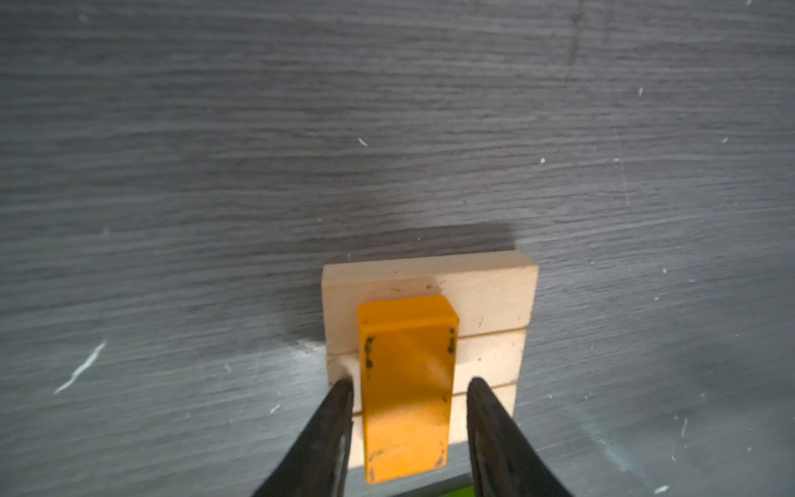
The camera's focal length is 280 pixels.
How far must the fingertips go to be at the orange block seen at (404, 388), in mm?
about 15 mm

